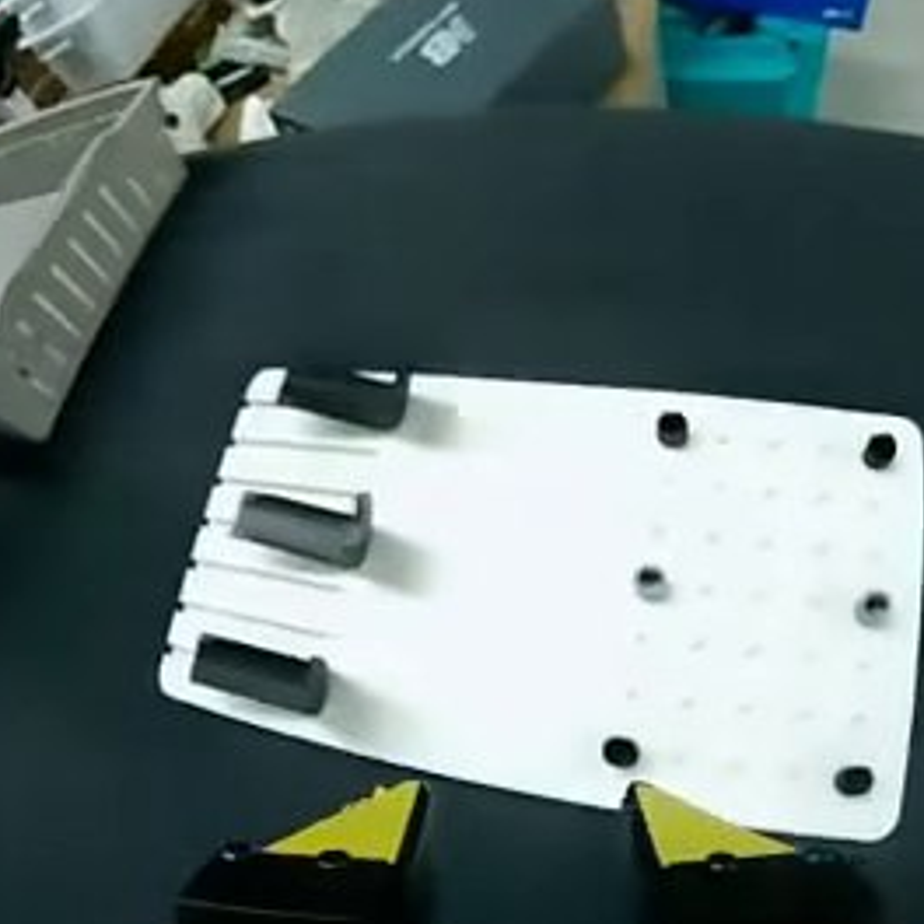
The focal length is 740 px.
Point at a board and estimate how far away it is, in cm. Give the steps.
Pixel: (554, 575)
Edge pixels: (525, 793), (576, 387)
Size in pixels = sqrt((576 - 525)^2 + (793 - 387)^2) = 409 px
Physical size ≈ 15.8 cm
Depth = focal length * physical size / size in pixels = 740 * 15.8 / 409 = 28.6 cm
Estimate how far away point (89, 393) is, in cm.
37.9
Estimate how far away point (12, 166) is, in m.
0.461
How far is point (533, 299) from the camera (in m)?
0.328
